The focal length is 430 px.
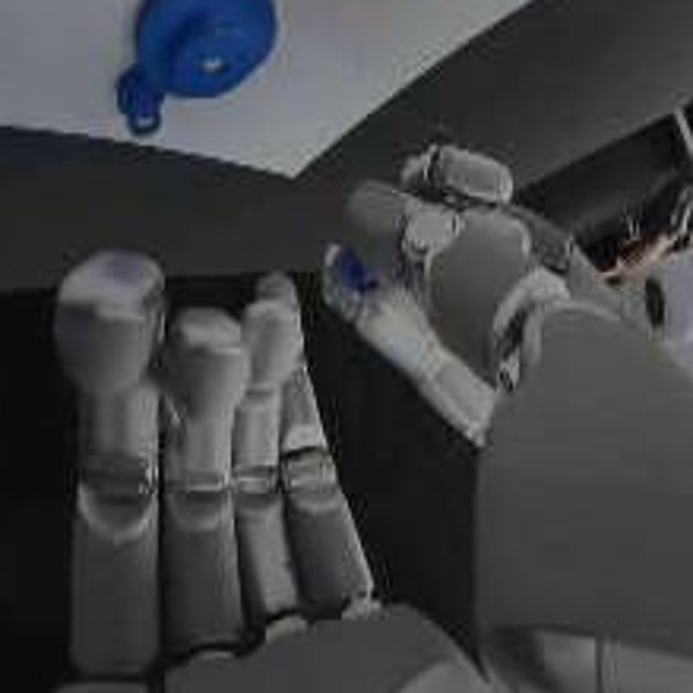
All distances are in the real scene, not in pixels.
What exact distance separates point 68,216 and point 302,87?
0.566 ft

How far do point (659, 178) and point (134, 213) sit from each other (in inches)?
55.61

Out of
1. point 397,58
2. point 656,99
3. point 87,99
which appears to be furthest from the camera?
point 656,99

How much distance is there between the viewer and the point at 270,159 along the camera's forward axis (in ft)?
0.979

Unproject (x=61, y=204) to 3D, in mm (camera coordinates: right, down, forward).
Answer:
(-185, -74, 238)

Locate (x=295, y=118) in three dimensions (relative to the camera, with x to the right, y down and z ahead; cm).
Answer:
(-3.4, -11.9, 26.3)

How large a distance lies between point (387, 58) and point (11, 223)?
0.829 feet

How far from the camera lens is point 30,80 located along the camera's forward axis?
0.142 meters

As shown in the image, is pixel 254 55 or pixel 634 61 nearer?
pixel 254 55

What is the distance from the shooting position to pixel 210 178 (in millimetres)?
298

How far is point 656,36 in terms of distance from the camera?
278 mm

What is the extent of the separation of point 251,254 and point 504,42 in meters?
0.326

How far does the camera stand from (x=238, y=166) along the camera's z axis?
0.299 meters

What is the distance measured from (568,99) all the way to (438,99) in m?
0.172

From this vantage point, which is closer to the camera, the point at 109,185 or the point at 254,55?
the point at 254,55

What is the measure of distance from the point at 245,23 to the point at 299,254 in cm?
40.2

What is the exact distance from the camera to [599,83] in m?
0.352

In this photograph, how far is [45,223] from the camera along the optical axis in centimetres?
24.6

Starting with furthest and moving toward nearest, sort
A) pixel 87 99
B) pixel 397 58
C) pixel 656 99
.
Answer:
pixel 656 99, pixel 397 58, pixel 87 99

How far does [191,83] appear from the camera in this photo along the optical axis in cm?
16.5

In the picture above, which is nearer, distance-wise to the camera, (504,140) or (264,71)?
(264,71)

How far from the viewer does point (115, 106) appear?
0.182m

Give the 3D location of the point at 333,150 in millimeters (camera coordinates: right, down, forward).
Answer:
(-11, -128, 334)
